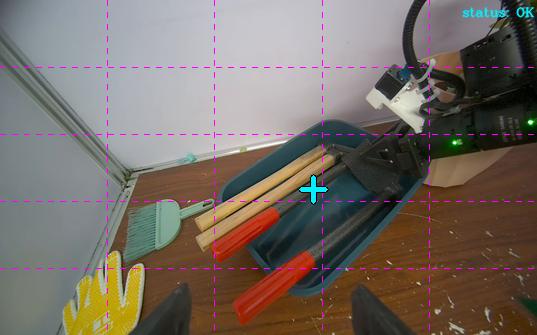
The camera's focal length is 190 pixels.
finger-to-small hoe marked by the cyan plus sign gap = 28 centimetres
